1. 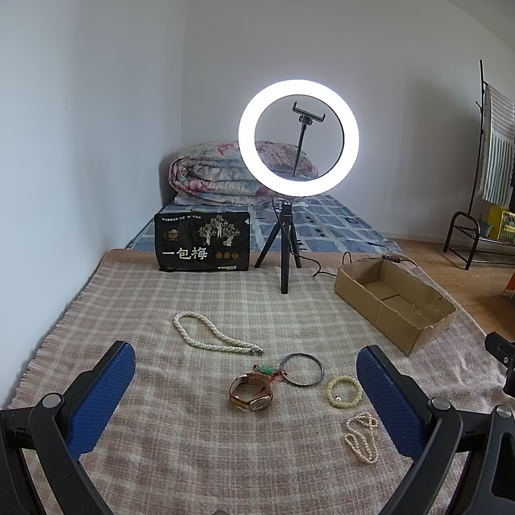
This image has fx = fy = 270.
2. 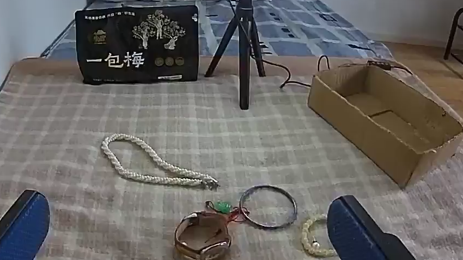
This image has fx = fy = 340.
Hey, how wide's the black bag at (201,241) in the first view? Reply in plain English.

The black bag at (201,241) in the first view: about 14.7 cm.

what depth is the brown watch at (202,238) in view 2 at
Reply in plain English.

Close to 34.7 cm.

